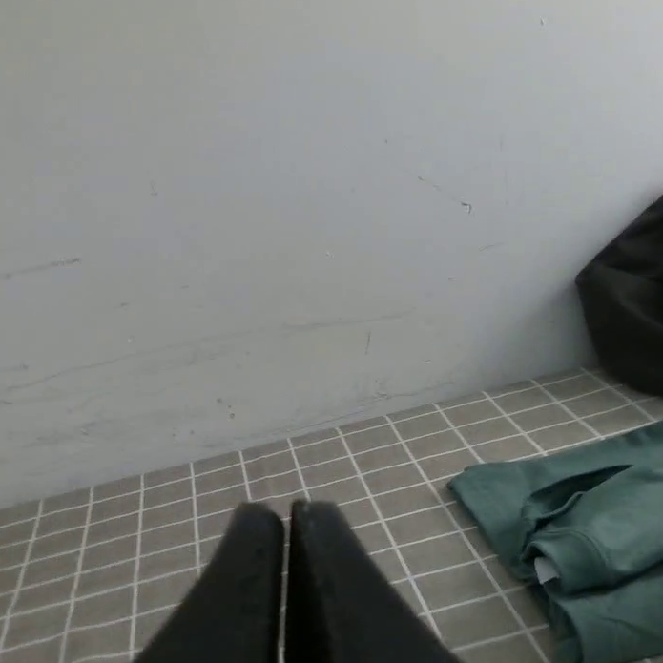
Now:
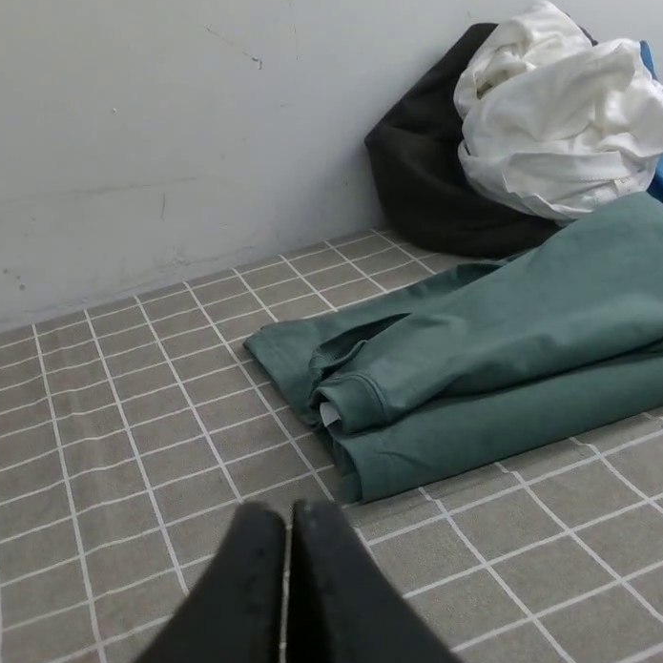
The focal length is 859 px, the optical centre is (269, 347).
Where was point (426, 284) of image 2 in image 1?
[646, 433]
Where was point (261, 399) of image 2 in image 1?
[467, 545]
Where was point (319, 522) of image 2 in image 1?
on the gripper
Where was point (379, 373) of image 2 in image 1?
[600, 530]
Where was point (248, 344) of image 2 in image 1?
[452, 485]
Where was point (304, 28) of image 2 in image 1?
[514, 174]
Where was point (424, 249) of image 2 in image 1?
[641, 392]
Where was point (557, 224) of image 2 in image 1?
out of view
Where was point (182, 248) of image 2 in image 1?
[385, 382]
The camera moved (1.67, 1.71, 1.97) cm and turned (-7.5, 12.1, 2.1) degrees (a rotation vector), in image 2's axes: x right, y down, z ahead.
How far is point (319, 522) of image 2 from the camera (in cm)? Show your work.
In image 1: it moves with the camera, so can't triangulate
Depth by eye ≈ 10.7 cm
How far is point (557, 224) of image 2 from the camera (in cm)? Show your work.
In image 1: out of view, so can't triangulate
Depth by eye ≈ 69.5 cm
